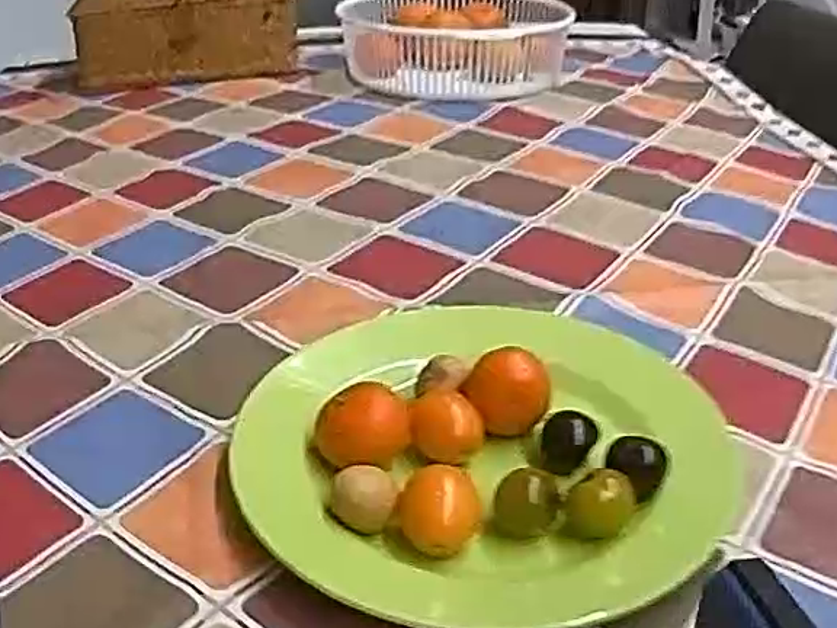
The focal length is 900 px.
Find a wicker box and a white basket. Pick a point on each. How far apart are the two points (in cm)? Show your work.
Wicker box: pixel (224, 26), depth ≈ 95.0 cm
White basket: pixel (515, 60), depth ≈ 86.9 cm
Difference across the image ≈ 31.2 cm
Depth difference = 95.0 - 86.9 = 8.1 cm
Total distance = √(difference across the image² + depth difference²) = √(31.2² + 8.1²) = 32.2 cm
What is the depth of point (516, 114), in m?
0.834
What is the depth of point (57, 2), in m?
1.878
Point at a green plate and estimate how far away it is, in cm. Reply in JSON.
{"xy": [547, 585], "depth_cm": 31.2}
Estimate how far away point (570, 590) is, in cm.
30.6
